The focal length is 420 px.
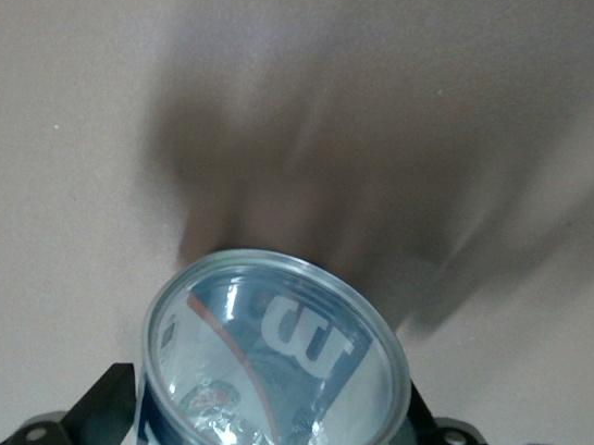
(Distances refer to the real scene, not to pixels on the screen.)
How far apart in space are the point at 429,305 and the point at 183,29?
117 millimetres

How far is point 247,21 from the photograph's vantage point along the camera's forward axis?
109 millimetres

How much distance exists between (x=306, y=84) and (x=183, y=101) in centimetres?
3.7

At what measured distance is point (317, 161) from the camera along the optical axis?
0.13 m

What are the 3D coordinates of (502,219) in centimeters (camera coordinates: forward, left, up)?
(12.7, -6.1, 0.1)

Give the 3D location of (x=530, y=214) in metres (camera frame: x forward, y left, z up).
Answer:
(0.125, -0.069, 0.002)

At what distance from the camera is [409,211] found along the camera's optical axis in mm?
131

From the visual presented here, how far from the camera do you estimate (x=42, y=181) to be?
0.479 feet

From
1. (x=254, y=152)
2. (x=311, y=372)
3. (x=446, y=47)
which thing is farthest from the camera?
(x=311, y=372)

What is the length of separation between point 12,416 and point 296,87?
0.840 ft

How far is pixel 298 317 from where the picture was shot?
14.8 cm

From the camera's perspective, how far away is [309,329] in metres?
0.15

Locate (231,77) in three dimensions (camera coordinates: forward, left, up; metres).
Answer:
(0.118, 0.018, 0.040)

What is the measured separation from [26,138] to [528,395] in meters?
0.21

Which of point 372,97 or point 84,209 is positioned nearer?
point 372,97

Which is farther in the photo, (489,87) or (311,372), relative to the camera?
(311,372)

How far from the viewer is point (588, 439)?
0.17 m

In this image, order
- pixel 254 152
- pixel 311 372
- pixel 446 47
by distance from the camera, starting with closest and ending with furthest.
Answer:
pixel 446 47, pixel 254 152, pixel 311 372

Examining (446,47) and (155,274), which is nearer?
(446,47)

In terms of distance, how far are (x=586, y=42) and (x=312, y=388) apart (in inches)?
5.07

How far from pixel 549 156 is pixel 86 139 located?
138 mm

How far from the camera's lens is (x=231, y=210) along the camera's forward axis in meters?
0.14

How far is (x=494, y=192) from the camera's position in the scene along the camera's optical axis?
0.12 metres
